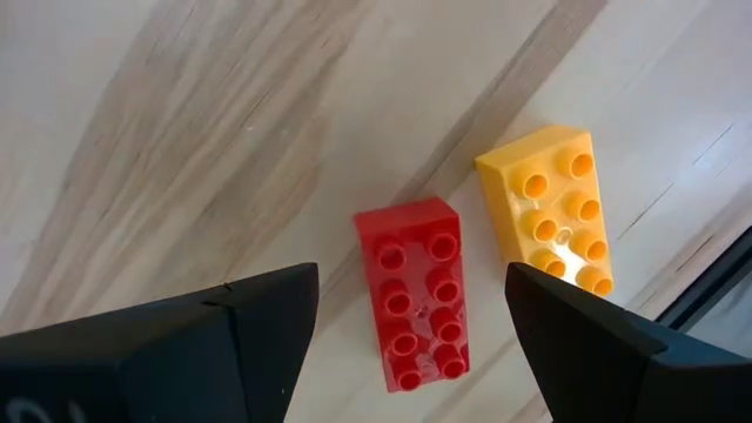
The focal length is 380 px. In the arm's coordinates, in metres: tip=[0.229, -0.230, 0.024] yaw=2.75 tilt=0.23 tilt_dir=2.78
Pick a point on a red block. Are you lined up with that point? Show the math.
Red block: at (411, 246)
Spot straight below the gripper: (397, 254)
Error right in the image ≈ 0.006 m
Error up in the image ≈ 0.002 m
Image right, in the arm's axes = (cos(yaw), sin(yaw)) = (cos(2.75), sin(2.75)) = (-0.924, 0.382)
Image up, in the arm's axes = (-sin(yaw), cos(yaw)) = (-0.382, -0.924)
Move = error right * image right + error up * image up = 0.006 * (-0.924, 0.382) + 0.002 * (-0.382, -0.924) = (-0.006, 0.000) m
New position = tip + move = (0.229, -0.230) + (-0.006, 0.000) = (0.223, -0.230) m
Distance to move = sqrt((-0.006)^2 + 0.000^2) = 0.006 m
Lined up (within 0.02 m)? 0.006 < 0.02, so yes
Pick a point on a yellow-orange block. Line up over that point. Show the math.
Yellow-orange block: at (538, 178)
Spot straight below the gripper: (397, 254)
Error right in the image ≈ 0.051 m
Error up in the image ≈ 0.022 m
Image right, in the arm's axes = (cos(yaw), sin(yaw)) = (cos(2.75), sin(2.75)) = (-0.924, 0.382)
Image up, in the arm's axes = (-sin(yaw), cos(yaw)) = (-0.382, -0.924)
Move = error right * image right + error up * image up = 0.051 * (-0.924, 0.382) + 0.022 * (-0.382, -0.924) = (-0.056, -0.001) m
New position = tip + move = (0.229, -0.230) + (-0.056, -0.001) = (0.173, -0.231) m
Distance to move = sqrt((-0.056)^2 + (-0.001)^2) = 0.056 m
Already lined up (within 0.02 m)? 0.056 >= 0.02, so no
